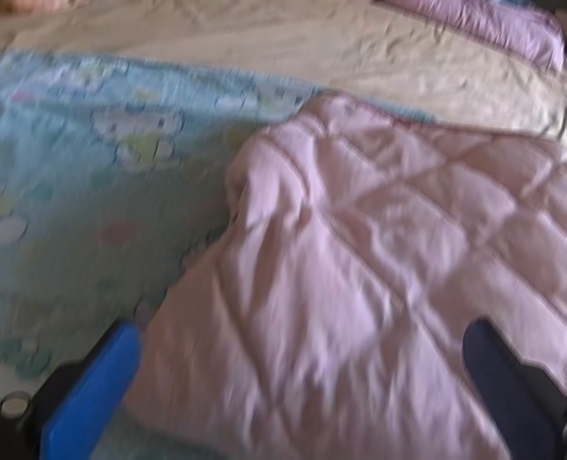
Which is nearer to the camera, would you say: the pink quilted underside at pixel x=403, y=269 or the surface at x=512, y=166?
pink quilted underside at pixel x=403, y=269
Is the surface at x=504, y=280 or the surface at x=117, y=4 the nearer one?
surface at x=504, y=280
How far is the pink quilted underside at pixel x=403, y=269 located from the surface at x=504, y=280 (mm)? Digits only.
56
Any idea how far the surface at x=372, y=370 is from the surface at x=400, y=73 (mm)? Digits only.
549
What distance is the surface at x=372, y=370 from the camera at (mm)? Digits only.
148
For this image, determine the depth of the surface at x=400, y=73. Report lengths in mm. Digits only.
579
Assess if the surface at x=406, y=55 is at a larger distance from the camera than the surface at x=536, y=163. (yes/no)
yes
